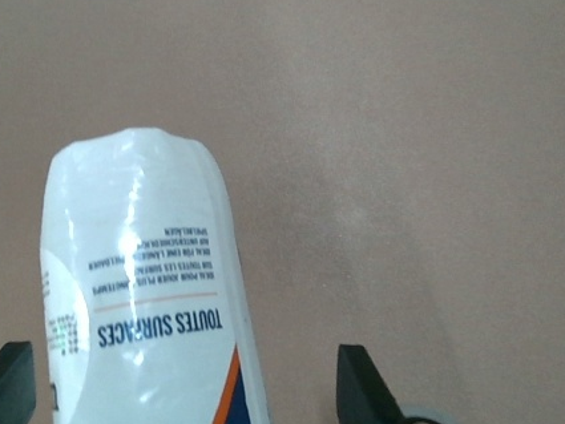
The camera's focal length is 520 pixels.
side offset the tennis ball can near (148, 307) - left by 1.0 cm
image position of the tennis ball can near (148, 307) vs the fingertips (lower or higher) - higher
